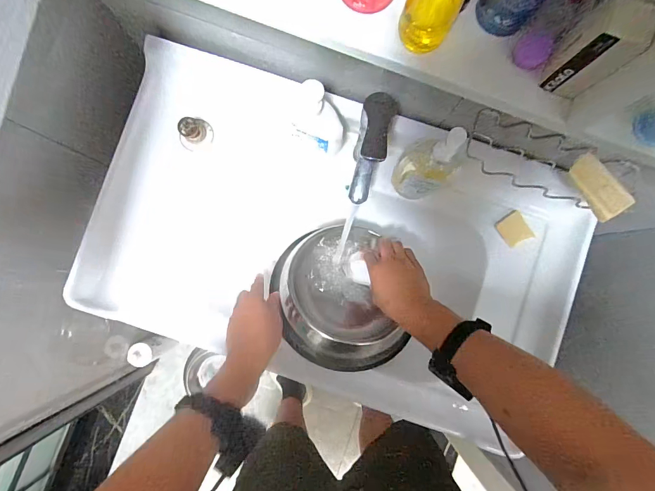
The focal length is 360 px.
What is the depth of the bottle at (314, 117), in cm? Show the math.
Edges: (297, 88), (336, 154)
Physical size ≈ 11.5 cm
Size in the image = √((336 − 297)² + (154 − 88)²) = 77 px
Distance from the camera = focal length × physical size ÷ size in the image = 360 × 11.5 ÷ 77 = 53.8 cm
